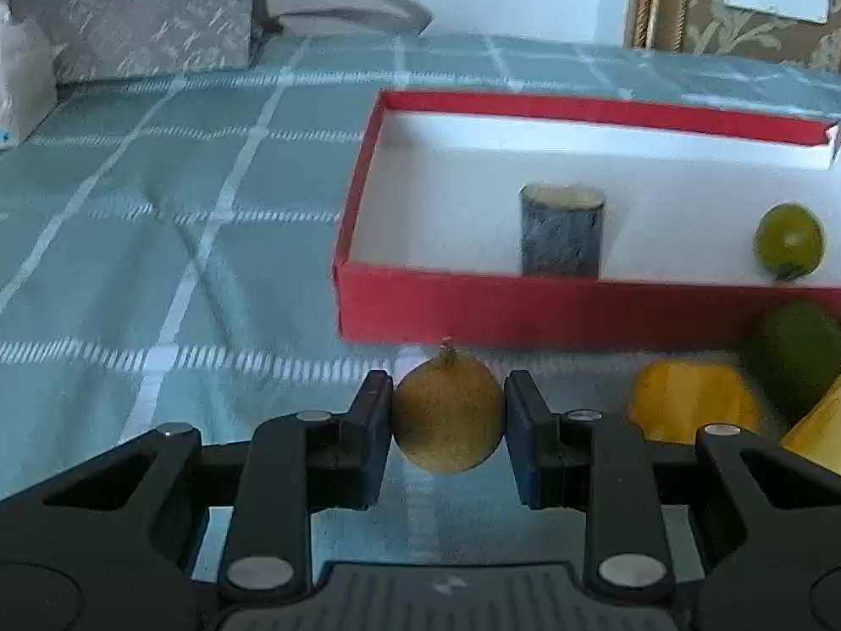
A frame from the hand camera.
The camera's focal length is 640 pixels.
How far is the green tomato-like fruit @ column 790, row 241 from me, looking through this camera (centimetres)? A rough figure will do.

26

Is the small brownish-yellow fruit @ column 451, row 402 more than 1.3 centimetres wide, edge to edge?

Yes.

